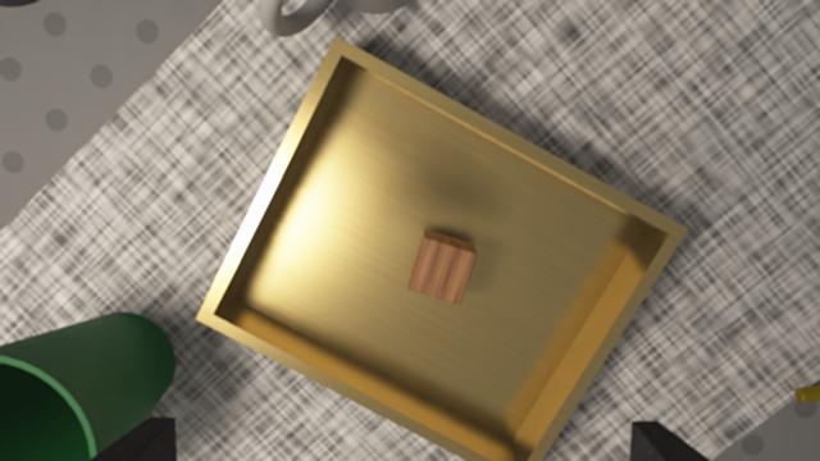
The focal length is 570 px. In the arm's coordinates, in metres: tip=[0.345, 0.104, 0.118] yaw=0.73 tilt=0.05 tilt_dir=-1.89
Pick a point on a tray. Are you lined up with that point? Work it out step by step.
Tray: pixel (364, 240)
Where the gripper would land: (421, 265)
Gap right in the picture ≈ -0.034 m
Gap up in the picture ≈ 0.008 m
Picture right, in the arm's axes = (cos(yaw), sin(yaw)) = (cos(0.73), sin(0.73)) = (0.745, 0.667)
Picture up, in the arm's axes = (-sin(yaw), cos(yaw)) = (-0.667, 0.745)
Move = gap right * picture right + gap up * picture up = -0.034 * (0.745, 0.667) + 0.008 * (-0.667, 0.745) = (-0.031, -0.017) m
New position = tip + move = (0.345, 0.104) + (-0.031, -0.017) = (0.314, 0.087) m
Length of the move = sqrt((-0.031)^2 + (-0.017)^2) = 0.035 m
Lined up (within 0.02 m)? 0.035 >= 0.02, so no
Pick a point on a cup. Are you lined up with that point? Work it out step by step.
Cup: pixel (94, 379)
Where the gripper would land: (421, 265)
Gap right in the picture ≈ -0.150 m
Gap up in the picture ≈ -0.046 m
Picture right, in the arm's axes = (cos(yaw), sin(yaw)) = (cos(0.73), sin(0.73)) = (0.745, 0.667)
Picture up, in the arm's axes = (-sin(yaw), cos(yaw)) = (-0.667, 0.745)
Move = gap right * picture right + gap up * picture up = -0.150 * (0.745, 0.667) + (-0.046) * (-0.667, 0.745) = (-0.081, -0.134) m
New position = tip + move = (0.345, 0.104) + (-0.081, -0.134) = (0.264, -0.030) m
Length of the move = sqrt((-0.081)^2 + (-0.134)^2) = 0.157 m
Lined up (within 0.02 m)? 0.157 >= 0.02, so no
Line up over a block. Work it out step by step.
Block: pixel (442, 266)
Where the gripper would land: (421, 265)
Gap right in the picture ≈ 0.011 m
Gap up in the picture ≈ -0.001 m
Picture right, in the arm's axes = (cos(yaw), sin(yaw)) = (cos(0.73), sin(0.73)) = (0.745, 0.667)
Picture up, in the arm's axes = (-sin(yaw), cos(yaw)) = (-0.667, 0.745)
Move = gap right * picture right + gap up * picture up = 0.011 * (0.745, 0.667) + (-0.001) * (-0.667, 0.745) = (0.009, 0.007) m
New position = tip + move = (0.345, 0.104) + (0.009, 0.007) = (0.354, 0.111) m
Length of the move = sqrt(0.009^2 + 0.007^2) = 0.011 m
Lined up already (within 0.02 m)? 0.011 < 0.02, so yes
